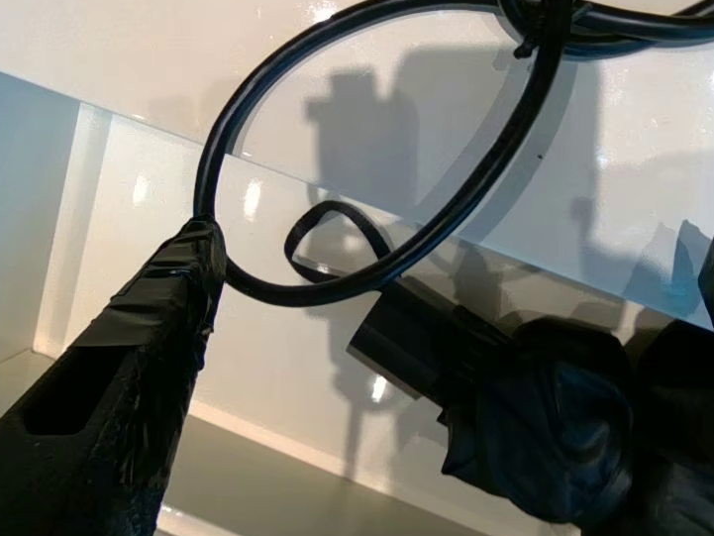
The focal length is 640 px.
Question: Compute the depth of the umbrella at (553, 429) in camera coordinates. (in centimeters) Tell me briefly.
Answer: About 21.9 cm from the camera.

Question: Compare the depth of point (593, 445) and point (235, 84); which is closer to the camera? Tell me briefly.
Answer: point (235, 84)

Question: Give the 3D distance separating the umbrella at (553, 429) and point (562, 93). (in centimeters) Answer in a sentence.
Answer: I get 13.0 cm.

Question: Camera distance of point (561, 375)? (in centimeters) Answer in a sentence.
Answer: Point (561, 375) sits about 21.9 cm away.

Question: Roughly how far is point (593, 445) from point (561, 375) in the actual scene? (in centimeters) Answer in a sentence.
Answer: My estimate is 2.7 cm.

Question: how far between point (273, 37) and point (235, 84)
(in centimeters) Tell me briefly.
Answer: Approximately 1.4 cm.

